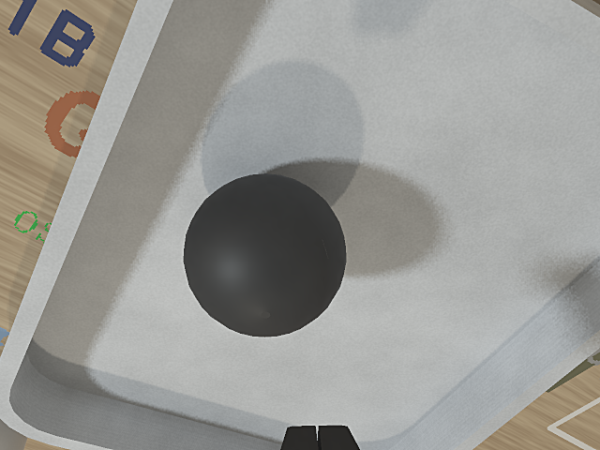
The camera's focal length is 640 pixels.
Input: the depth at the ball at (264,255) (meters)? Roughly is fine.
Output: 0.15 metres
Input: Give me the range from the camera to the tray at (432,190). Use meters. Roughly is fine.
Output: 0.19 metres
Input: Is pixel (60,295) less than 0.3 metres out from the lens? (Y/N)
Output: Y
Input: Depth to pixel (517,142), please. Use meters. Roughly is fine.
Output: 0.18 metres
